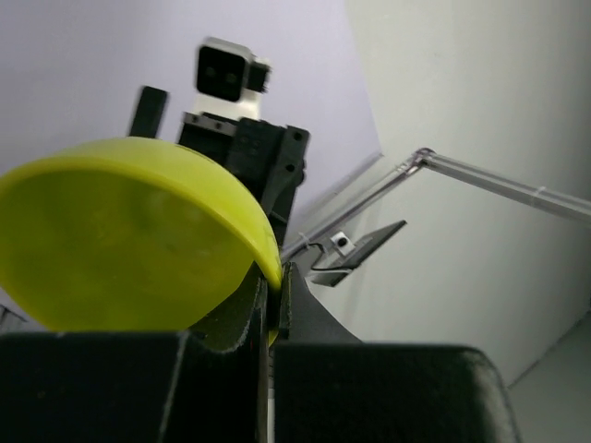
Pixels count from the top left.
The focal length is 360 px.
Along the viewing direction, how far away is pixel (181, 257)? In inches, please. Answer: 7.1in
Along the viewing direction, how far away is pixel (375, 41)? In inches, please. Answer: 34.0in
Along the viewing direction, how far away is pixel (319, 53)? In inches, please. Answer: 30.3in
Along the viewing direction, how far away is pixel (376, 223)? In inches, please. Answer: 45.3in
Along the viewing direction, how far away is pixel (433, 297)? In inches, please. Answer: 59.7in
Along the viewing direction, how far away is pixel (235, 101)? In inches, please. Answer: 12.4in
